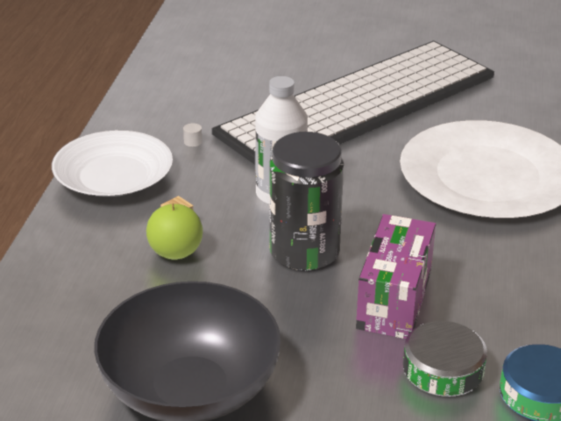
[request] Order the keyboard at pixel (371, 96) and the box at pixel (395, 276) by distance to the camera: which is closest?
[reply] the box
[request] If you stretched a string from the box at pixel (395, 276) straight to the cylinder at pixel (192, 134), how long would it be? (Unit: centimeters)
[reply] about 45 cm
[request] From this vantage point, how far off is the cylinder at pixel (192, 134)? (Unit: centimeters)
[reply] about 152 cm
